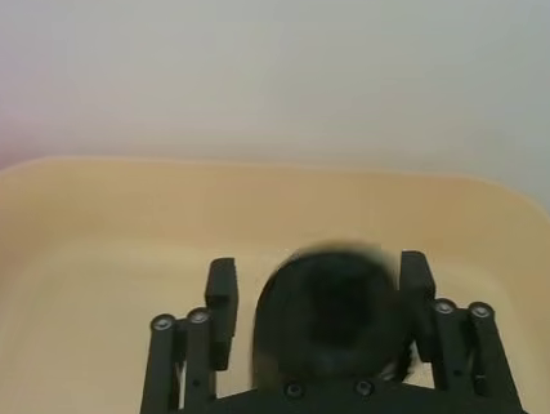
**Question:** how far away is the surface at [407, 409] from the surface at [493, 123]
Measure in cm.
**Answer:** 28.8 cm

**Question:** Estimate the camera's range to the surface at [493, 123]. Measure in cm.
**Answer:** 34.7 cm

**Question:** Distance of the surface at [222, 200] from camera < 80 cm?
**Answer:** yep

